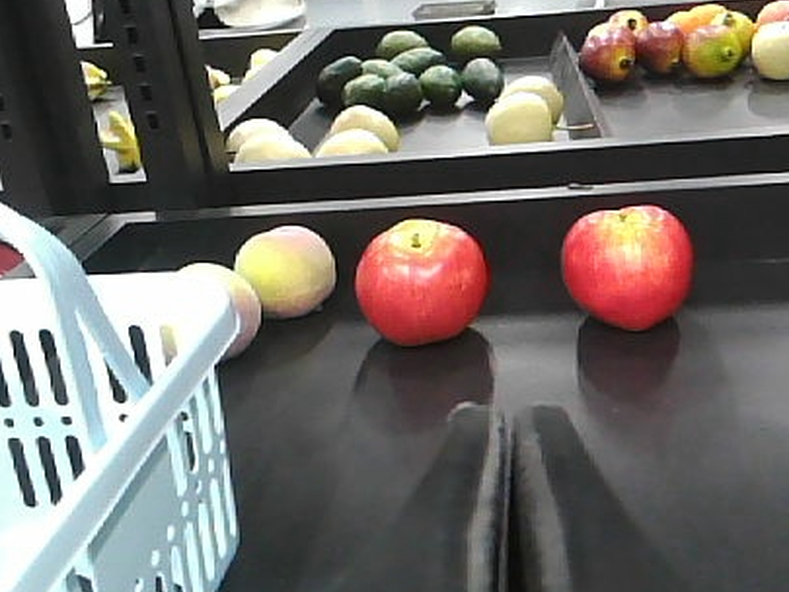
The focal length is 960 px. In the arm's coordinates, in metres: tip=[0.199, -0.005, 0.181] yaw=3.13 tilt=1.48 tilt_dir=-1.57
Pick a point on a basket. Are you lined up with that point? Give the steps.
Basket: at (63, 538)
Spot straight below the gripper: below the image
Error right in the image ≈ -0.154 m
Error up in the image ≈ 0.150 m
Image right, in the arm's axes = (cos(yaw), sin(yaw)) = (cos(3.13), sin(3.13)) = (-1.000, 0.012)
Image up, in the arm's axes = (-sin(yaw), cos(yaw)) = (-0.012, -1.000)
Move = error right * image right + error up * image up = -0.154 * (-1.000, 0.012) + 0.150 * (-0.012, -1.000) = (0.152, -0.152) m
Goal = tip + move = (0.199, -0.005) + (0.152, -0.152) = (0.351, -0.157) m
Length of the move = sqrt(0.152^2 + (-0.152)^2) = 0.215 m
Lined up (within 0.02 m)? 0.215 >= 0.02, so no
